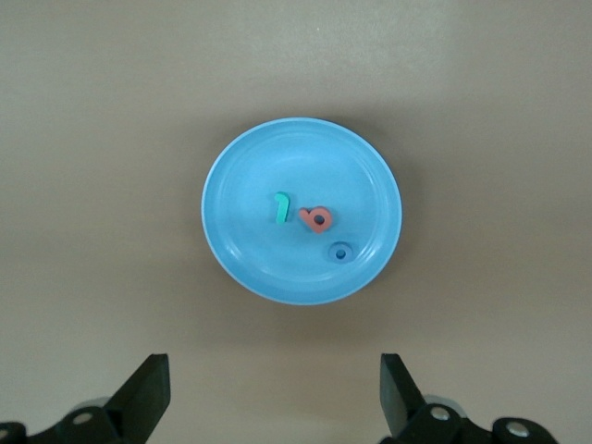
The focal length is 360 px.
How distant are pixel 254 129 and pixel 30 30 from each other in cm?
22.4

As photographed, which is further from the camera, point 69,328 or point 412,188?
point 69,328

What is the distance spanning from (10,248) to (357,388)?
45.5cm

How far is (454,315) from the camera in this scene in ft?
1.344

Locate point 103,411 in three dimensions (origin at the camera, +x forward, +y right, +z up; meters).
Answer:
(0.108, -0.060, -0.057)

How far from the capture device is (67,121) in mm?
354

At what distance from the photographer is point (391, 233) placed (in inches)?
13.93

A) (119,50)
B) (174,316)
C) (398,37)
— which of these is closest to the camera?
(398,37)

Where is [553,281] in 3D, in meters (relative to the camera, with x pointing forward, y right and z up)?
(0.384, 0.275, -0.060)

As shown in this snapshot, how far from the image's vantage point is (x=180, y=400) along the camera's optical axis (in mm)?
494

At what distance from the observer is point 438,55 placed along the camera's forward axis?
1.011 ft

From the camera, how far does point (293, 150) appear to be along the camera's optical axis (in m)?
0.343

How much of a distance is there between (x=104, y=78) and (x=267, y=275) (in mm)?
250

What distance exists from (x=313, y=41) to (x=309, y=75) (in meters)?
0.028

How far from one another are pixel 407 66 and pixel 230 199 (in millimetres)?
206

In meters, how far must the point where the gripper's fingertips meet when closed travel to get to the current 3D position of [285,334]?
0.281

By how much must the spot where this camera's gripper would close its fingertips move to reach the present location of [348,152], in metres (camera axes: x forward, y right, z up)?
(0.171, 0.056, 0.131)

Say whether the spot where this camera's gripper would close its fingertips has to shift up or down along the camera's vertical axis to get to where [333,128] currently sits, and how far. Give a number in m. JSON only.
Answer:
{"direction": "up", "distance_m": 0.147}

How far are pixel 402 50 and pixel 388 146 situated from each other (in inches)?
3.29

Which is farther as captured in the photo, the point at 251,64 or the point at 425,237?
the point at 425,237

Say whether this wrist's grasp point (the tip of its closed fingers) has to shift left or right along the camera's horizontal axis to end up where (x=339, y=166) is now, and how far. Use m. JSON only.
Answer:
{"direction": "right", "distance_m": 0.049}

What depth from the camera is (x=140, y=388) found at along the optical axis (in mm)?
122

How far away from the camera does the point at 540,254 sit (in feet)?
1.225

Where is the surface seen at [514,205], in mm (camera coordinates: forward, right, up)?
(355, 215, 20)

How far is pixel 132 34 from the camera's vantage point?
31.9cm

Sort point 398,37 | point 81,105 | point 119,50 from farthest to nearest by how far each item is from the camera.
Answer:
point 81,105 > point 119,50 > point 398,37
